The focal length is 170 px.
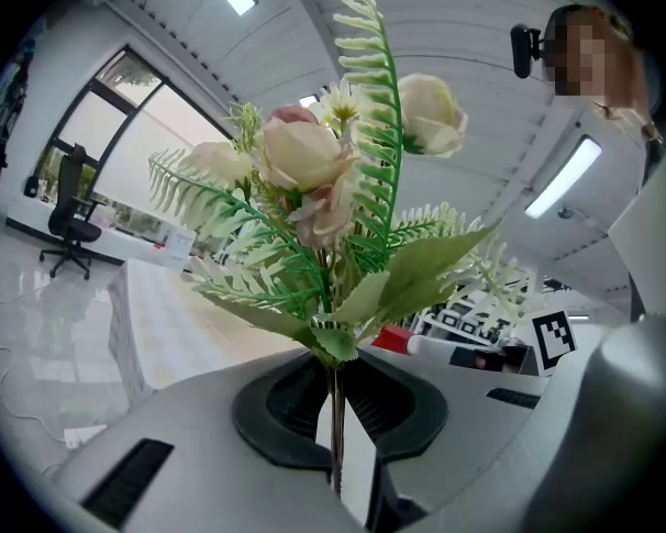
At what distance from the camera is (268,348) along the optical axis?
1.325ft

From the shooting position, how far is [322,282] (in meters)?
0.098

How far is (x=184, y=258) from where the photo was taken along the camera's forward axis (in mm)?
1865

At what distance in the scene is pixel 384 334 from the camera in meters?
1.800

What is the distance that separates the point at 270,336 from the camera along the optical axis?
1.530 ft

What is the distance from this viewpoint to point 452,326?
84.78 inches
